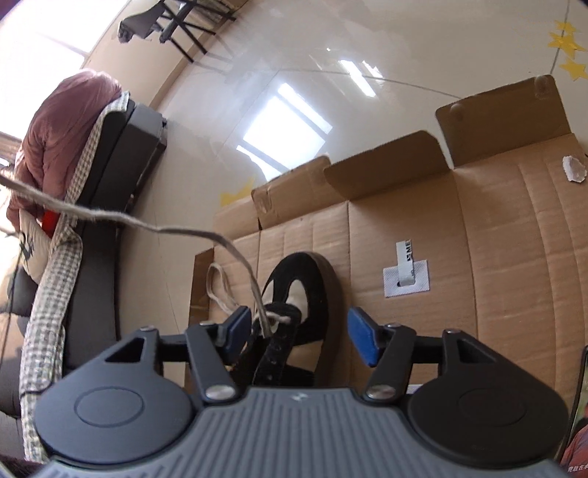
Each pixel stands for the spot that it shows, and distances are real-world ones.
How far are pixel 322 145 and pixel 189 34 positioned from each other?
6.812ft

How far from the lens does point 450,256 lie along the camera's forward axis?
0.223 m

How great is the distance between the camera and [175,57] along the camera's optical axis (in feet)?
6.856

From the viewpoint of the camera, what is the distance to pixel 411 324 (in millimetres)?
229

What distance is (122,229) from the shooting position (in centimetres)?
123.6

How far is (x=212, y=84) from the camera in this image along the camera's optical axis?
3.261ft

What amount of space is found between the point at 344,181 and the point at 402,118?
12.8cm

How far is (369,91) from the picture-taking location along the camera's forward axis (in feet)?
1.180

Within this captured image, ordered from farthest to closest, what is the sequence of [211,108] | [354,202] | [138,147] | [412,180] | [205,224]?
[138,147]
[211,108]
[205,224]
[354,202]
[412,180]

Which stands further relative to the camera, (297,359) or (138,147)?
(138,147)

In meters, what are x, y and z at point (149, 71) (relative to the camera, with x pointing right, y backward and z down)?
(-1.572, -2.052, -1.783)

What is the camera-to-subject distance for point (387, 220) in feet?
0.911

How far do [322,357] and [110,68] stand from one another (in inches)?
123.48

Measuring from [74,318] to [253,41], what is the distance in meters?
1.248

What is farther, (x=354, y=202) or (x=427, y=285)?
(x=354, y=202)

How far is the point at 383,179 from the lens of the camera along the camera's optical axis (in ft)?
0.894

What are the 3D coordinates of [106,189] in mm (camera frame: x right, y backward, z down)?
(-967, -1070, -279)

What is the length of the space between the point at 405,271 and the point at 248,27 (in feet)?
4.939

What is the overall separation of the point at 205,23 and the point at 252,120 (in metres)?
2.530

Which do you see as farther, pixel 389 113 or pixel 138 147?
pixel 138 147

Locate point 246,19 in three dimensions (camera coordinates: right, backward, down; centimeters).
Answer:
(-36.1, -126.7, -143.6)

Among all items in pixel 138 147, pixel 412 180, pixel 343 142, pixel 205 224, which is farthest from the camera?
pixel 138 147

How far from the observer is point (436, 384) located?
5.4 cm
